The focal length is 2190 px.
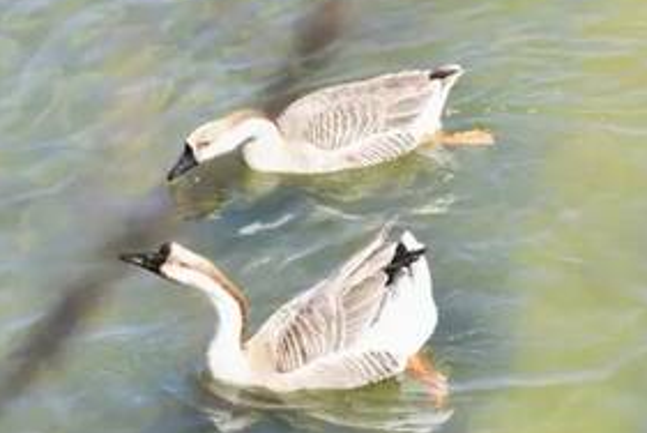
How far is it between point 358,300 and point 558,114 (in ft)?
8.30

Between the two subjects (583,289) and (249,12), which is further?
(249,12)

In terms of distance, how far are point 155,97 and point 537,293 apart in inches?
127

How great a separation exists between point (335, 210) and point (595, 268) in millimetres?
1809

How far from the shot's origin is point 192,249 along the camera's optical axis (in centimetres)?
1328

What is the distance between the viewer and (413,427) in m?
11.8

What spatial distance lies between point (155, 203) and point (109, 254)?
0.58 metres

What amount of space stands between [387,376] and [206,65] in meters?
3.40

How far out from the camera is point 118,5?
15127mm

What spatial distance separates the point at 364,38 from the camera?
14745mm

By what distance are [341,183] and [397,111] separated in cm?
73

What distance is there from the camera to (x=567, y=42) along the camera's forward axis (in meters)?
14.4

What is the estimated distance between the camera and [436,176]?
13.6 metres

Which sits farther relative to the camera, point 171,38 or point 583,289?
point 171,38

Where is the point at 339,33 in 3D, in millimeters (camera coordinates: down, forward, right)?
(-1242, 14852, 110)

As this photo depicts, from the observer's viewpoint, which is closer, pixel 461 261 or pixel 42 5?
pixel 461 261

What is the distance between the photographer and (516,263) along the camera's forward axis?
41.6 feet

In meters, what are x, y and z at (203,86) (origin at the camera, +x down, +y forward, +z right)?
(-0.86, 14.48, -0.79)

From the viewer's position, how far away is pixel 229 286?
11.9 m

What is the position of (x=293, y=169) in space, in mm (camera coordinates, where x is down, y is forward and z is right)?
(-295, 13695, -187)

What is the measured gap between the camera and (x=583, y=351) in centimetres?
1205
